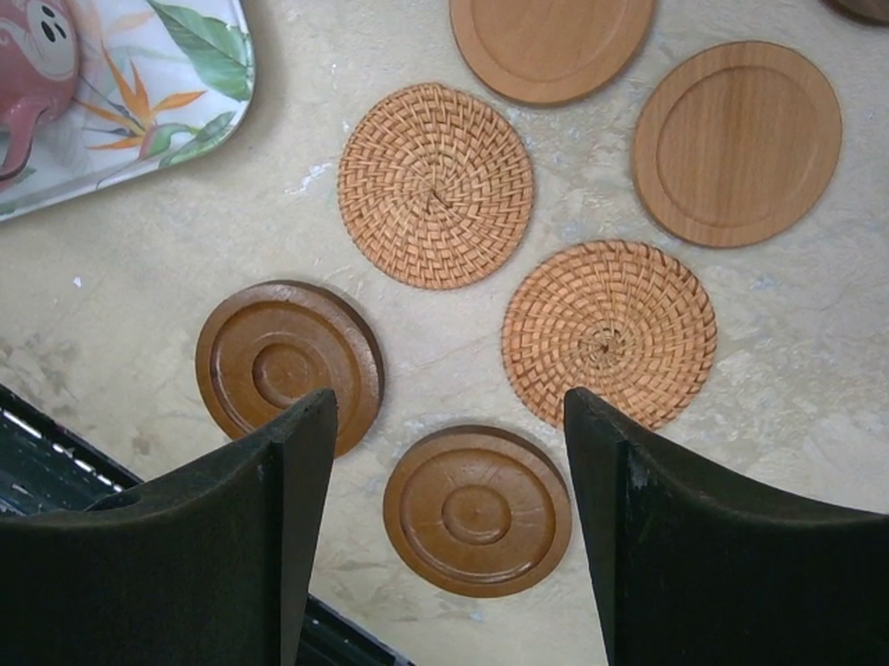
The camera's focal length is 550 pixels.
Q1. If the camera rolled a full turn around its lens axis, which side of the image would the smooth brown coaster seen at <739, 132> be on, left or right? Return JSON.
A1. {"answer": "right"}

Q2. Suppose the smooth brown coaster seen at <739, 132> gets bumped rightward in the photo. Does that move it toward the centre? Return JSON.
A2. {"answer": "no"}

